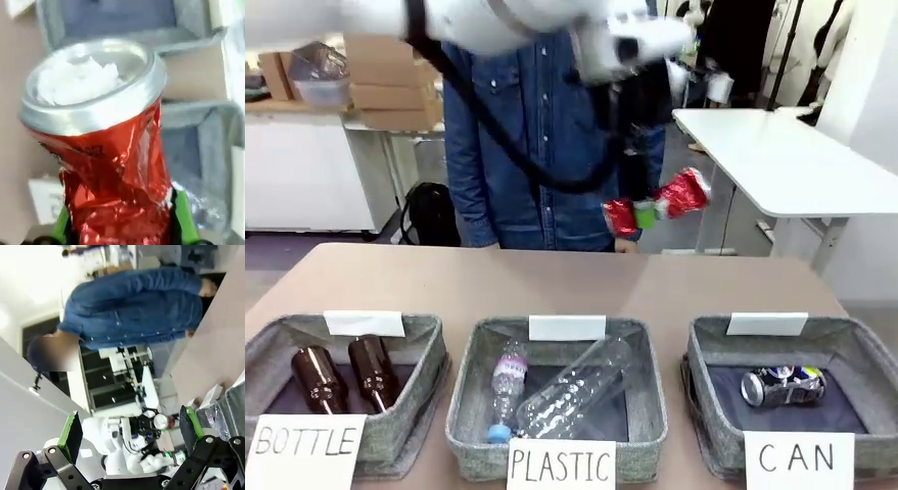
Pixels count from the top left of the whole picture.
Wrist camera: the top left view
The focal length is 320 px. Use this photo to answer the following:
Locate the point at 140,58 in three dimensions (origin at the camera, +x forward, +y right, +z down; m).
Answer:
(0.115, 0.007, -0.024)

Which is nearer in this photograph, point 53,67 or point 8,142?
point 53,67

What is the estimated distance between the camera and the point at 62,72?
0.116m

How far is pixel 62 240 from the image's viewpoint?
113 mm

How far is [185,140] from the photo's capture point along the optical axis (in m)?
0.426

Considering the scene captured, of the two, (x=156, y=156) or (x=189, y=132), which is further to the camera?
(x=189, y=132)

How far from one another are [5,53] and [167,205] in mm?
375

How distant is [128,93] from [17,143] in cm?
36.6

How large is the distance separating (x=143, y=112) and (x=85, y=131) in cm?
2.0

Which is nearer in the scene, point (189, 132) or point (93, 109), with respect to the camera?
point (93, 109)

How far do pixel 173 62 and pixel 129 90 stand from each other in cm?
36.3

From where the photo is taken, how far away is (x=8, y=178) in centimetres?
42.8

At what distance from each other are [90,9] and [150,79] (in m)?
0.342

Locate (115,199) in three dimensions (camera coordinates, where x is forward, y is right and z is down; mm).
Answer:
(117, -3, 29)

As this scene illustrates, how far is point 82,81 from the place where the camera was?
0.111 meters

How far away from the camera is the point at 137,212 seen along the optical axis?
0.393ft

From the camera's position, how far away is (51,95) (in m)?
0.108

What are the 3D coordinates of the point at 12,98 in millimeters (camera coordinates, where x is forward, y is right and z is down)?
(428, -154, -35)

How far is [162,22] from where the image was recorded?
429mm

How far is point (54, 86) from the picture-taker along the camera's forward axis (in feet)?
0.364

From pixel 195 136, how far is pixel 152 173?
0.319 metres
